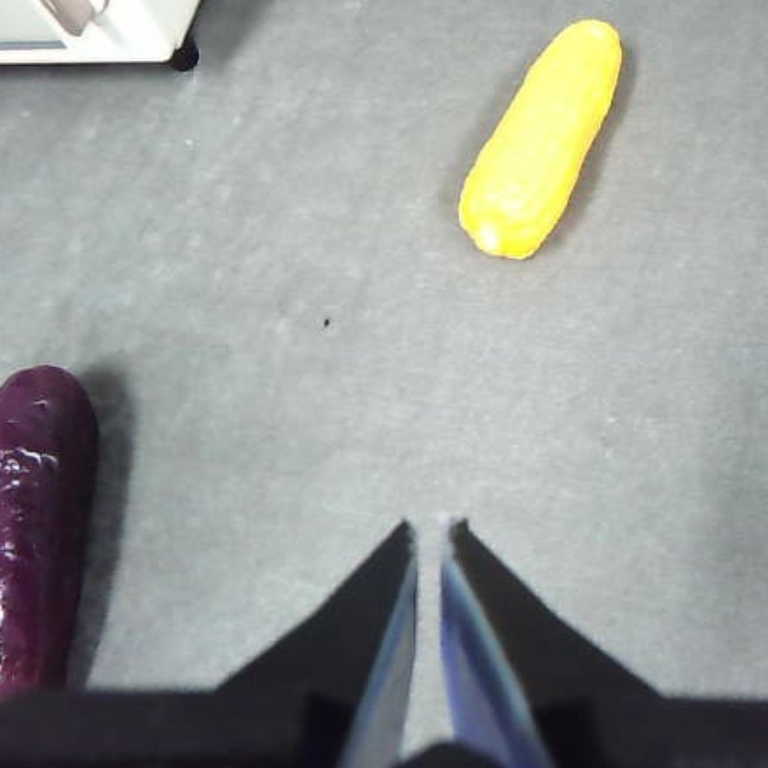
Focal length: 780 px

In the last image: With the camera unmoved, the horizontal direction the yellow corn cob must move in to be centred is left.
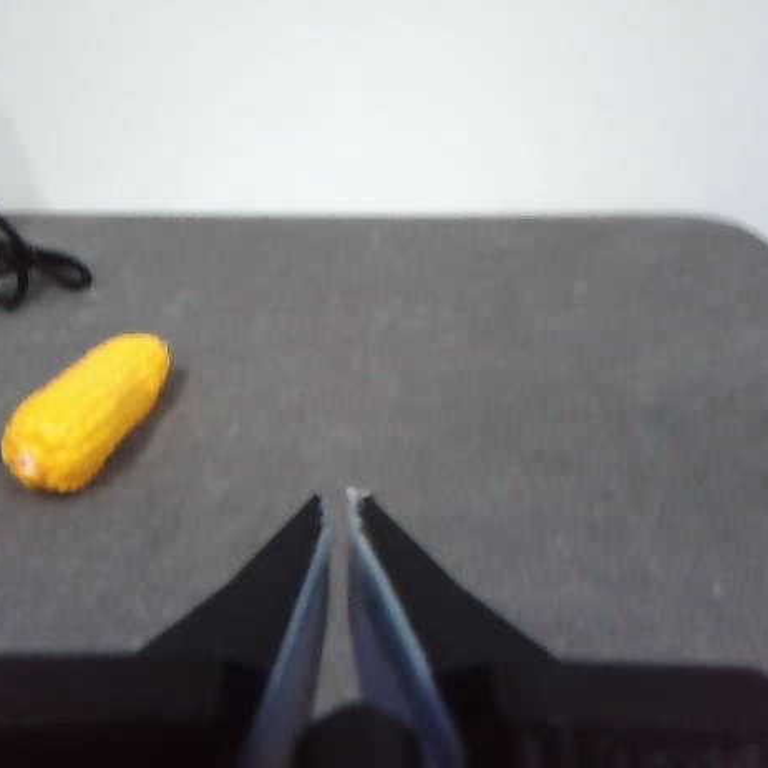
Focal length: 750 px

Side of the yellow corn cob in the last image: left.
